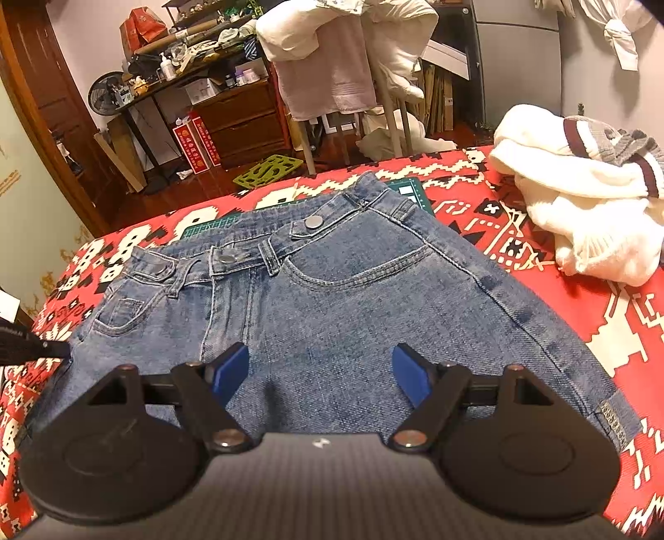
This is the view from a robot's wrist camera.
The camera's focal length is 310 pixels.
depth to the wooden dresser = 163.9 cm
viewer distance to the spot at <152, 151> = 214.4 cm
pixel of the green cutting mat = <409, 189>
the spot at <245, 178> distance from viewpoint = 153.2 cm
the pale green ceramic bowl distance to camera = no pale green ceramic bowl visible
